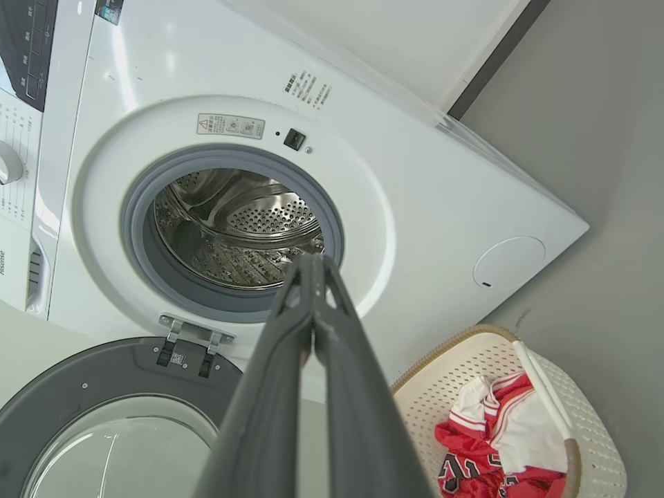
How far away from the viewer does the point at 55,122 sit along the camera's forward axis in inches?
15.00

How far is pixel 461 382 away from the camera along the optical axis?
1.907 ft

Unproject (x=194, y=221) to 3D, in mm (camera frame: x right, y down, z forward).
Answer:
(-383, -77, 921)

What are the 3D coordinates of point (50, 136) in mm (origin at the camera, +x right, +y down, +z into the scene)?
(-346, -139, 390)

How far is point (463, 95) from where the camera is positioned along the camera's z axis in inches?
38.48

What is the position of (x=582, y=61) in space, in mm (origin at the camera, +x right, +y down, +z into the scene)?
(502, -377, 705)

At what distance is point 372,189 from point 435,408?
409 mm

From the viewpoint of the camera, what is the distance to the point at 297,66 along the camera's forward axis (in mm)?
365

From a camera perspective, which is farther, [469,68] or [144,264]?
[469,68]

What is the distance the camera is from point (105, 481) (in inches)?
18.98

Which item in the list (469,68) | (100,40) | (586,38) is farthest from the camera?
(469,68)

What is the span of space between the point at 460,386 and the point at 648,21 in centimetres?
71.3

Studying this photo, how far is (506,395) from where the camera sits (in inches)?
20.75

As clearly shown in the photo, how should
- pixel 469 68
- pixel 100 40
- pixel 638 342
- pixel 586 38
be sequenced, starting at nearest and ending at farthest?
1. pixel 100 40
2. pixel 638 342
3. pixel 586 38
4. pixel 469 68

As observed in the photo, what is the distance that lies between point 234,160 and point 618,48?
0.728m

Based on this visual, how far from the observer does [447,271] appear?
1.851 ft

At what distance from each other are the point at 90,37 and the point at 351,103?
28.5cm

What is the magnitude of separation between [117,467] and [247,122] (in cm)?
54.4

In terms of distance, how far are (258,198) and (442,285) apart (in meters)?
0.529

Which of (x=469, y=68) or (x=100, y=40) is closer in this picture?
(x=100, y=40)

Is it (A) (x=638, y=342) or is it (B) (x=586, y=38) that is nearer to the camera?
(A) (x=638, y=342)

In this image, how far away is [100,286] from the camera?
53.8 cm

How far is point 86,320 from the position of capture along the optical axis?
57.1 cm
